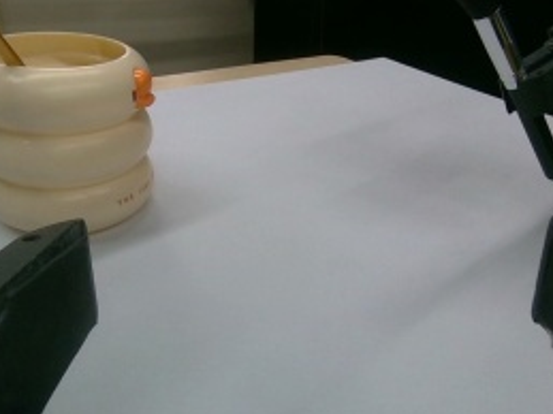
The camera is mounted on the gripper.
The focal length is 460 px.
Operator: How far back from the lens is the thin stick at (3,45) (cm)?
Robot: 21.6cm.
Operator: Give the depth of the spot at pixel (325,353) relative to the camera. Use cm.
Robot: 22.1cm.
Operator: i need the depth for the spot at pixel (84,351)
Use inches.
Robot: 8.1in.
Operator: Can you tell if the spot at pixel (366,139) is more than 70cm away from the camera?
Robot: No.
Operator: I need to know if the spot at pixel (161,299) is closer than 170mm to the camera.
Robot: No.
